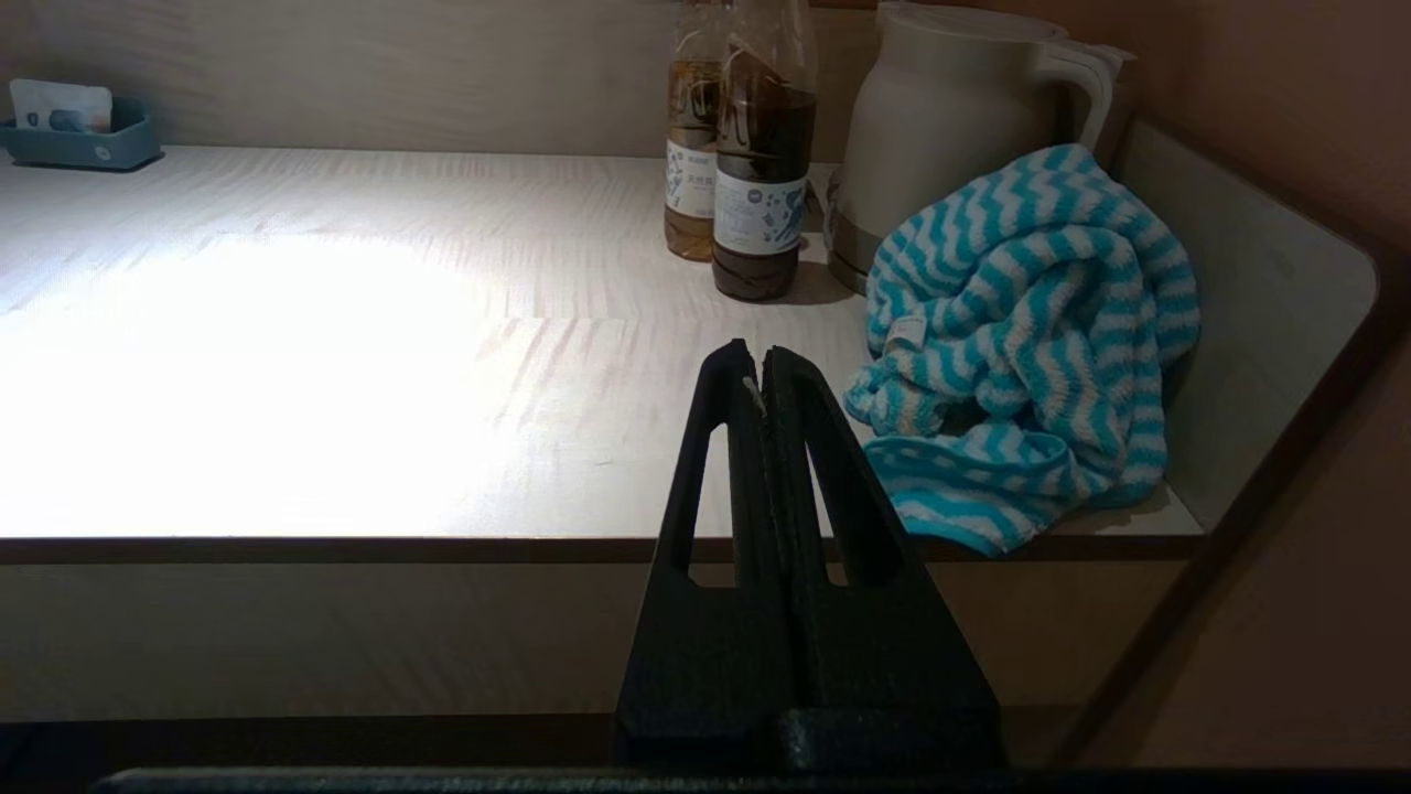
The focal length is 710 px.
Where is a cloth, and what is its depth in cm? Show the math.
Pixel: (1031, 282)
Edges: (866, 422), (1194, 279)
Apparent size = sqrt((1194 - 866)^2 + (422 - 279)^2) = 358 px
True size: about 17.9 cm
Distance = focal length * true size / apparent size = 710 * 17.9 / 358 = 35.5 cm
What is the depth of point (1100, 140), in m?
0.406
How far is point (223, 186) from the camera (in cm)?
65.3
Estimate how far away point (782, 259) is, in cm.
50.8
